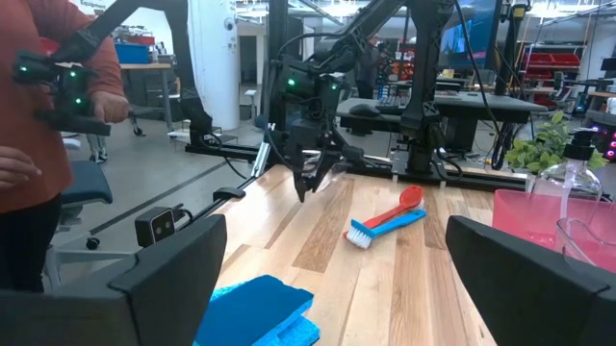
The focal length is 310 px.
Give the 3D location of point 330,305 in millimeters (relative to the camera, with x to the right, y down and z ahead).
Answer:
(28, 157, 369)

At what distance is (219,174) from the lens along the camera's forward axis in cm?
260.3

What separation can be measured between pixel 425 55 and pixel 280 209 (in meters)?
0.432

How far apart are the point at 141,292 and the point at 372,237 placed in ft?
1.480

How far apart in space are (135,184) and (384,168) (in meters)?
2.198

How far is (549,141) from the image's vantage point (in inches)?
25.31

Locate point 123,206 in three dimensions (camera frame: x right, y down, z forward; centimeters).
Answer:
(-122.6, 21.9, 206.5)

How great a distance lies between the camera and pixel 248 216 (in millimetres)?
554

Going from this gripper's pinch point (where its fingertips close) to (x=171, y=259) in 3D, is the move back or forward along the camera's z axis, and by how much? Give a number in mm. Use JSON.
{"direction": "back", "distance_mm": 37}

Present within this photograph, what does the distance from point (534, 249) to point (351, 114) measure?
0.728 meters

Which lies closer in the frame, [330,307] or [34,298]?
[34,298]

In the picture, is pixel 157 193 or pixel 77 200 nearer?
pixel 77 200

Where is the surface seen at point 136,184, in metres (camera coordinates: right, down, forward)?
(-1.305, 0.081, 2.363)

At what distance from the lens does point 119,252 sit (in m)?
1.647

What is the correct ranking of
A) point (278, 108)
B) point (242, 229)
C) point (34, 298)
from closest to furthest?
point (34, 298), point (242, 229), point (278, 108)

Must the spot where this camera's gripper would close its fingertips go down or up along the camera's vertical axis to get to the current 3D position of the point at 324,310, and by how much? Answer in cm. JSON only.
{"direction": "down", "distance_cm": 14.1}

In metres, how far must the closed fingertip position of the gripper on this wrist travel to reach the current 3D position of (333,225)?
0.435

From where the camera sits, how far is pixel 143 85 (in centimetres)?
361.8

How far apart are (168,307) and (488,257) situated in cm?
8.3

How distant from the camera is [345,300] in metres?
0.376

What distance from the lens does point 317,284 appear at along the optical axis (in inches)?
15.79

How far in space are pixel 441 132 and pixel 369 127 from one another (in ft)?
0.551

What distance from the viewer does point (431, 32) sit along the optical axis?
2.032ft

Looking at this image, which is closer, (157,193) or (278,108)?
(278,108)

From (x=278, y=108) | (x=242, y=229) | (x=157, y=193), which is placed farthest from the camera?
(x=157, y=193)

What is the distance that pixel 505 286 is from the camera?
7.9 centimetres

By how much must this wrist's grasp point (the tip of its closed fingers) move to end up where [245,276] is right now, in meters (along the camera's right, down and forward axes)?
(-0.091, 0.117, 0.300)
